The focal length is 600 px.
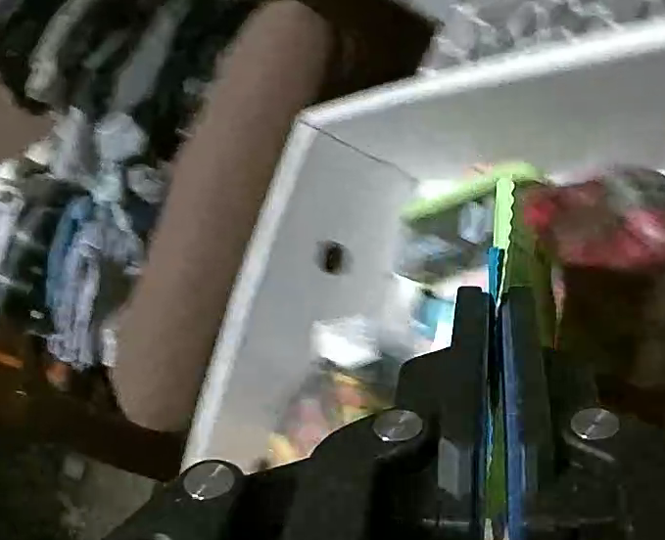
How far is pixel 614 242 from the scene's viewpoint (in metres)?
0.197

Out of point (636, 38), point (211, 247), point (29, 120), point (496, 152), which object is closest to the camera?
point (636, 38)

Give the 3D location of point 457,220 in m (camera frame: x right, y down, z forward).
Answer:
(0.064, -0.025, 0.308)

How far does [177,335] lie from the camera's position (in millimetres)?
909

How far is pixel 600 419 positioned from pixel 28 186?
40.74 inches

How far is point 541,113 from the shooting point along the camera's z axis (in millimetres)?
241

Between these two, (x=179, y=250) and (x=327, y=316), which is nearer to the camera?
(x=327, y=316)

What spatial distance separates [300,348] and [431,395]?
11.81 inches

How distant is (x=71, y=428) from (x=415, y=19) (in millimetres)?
904

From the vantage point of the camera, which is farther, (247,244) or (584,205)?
(247,244)

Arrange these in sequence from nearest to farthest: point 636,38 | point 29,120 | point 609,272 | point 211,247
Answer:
point 636,38
point 609,272
point 211,247
point 29,120

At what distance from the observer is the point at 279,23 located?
2.986 feet

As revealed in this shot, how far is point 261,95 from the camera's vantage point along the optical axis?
0.907 m

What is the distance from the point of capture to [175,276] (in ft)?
2.987

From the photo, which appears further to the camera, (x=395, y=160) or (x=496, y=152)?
(x=395, y=160)

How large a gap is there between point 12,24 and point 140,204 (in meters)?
0.452

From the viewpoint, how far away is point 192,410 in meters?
0.927

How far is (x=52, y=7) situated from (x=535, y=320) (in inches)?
46.89

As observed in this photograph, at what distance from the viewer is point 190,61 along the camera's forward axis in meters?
0.978

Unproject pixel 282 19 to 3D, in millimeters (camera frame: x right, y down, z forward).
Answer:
(-92, -392, 910)

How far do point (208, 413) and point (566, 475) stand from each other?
12.74 inches

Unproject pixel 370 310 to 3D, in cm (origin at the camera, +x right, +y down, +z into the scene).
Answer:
(2.5, 2.7, 41.3)

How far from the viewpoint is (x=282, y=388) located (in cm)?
38.9
